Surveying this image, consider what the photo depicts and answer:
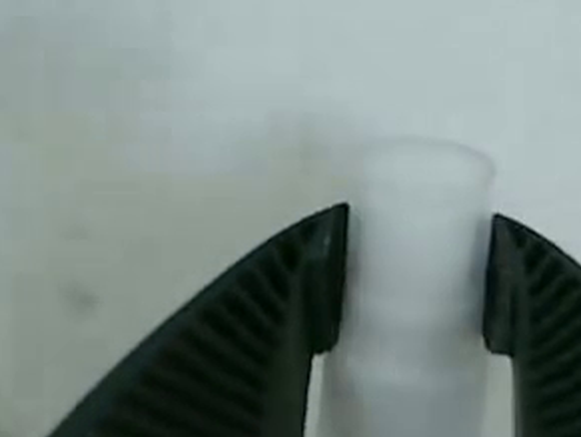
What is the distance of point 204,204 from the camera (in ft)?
0.615

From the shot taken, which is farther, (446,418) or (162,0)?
(162,0)

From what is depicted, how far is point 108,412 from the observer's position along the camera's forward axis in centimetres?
9.8

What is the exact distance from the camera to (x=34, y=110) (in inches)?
7.68

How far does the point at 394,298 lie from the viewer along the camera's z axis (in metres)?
0.132

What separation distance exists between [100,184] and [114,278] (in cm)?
2.0

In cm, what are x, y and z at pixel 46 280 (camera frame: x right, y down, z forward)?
(-5.0, 1.3, 20.4)

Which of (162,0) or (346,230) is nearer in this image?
(346,230)

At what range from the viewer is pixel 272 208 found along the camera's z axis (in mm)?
183

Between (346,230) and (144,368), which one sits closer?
(144,368)

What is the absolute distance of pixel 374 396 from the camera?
13.5cm

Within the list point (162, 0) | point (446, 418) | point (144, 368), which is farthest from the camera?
point (162, 0)

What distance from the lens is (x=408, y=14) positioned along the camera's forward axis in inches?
6.41

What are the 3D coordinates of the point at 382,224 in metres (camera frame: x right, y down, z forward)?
(0.013, 0.001, 0.133)

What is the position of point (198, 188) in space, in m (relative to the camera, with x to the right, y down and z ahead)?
(-0.018, -0.006, 0.187)

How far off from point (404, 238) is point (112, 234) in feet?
0.273

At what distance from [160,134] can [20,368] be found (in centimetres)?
6.3

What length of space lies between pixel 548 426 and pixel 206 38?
110 millimetres

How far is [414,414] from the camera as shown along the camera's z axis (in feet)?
0.442

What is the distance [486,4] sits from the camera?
6.20 inches

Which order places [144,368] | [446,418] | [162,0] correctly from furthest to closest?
[162,0] → [446,418] → [144,368]

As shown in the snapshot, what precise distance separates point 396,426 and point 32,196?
0.101 metres

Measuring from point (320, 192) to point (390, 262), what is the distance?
4.8 centimetres
